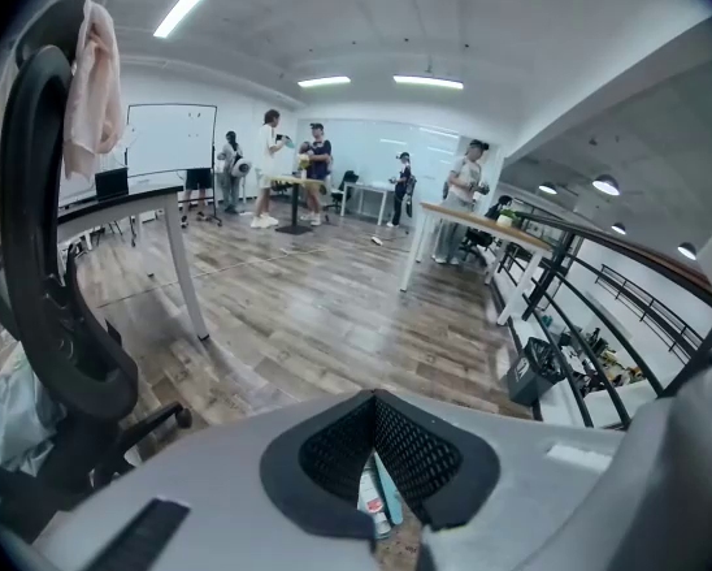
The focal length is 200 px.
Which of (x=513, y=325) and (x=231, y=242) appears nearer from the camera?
(x=513, y=325)

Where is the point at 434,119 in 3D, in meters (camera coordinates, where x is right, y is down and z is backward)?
(1.646, -3.699, -3.382)

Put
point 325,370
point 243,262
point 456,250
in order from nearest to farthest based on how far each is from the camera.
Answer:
point 325,370
point 243,262
point 456,250

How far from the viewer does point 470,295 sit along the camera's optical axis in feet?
5.885

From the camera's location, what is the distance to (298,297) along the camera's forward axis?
4.521ft

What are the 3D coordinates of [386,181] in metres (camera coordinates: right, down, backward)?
(0.703, -2.520, -4.397)

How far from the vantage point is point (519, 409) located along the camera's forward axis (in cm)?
73.7

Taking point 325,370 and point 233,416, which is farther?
point 325,370

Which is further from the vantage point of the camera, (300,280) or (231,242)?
(231,242)

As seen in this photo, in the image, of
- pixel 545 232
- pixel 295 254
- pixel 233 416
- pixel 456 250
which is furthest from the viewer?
pixel 545 232

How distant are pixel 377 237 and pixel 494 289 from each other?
1.874m

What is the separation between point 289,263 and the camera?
1815mm

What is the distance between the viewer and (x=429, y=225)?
14.073 feet

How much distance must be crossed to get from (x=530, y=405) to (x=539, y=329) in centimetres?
83.9

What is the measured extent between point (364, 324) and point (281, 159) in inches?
220.14

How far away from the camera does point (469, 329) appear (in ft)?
4.296

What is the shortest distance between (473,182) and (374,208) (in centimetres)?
303.9

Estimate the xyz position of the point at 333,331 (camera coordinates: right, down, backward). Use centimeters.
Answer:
(-13.5, 26.6, -113.1)

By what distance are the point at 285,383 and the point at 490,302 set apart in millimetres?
1944

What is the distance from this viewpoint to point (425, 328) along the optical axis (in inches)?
49.64

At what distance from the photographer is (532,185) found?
4387mm

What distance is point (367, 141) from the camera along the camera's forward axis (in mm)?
4202

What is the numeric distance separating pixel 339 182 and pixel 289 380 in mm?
5147
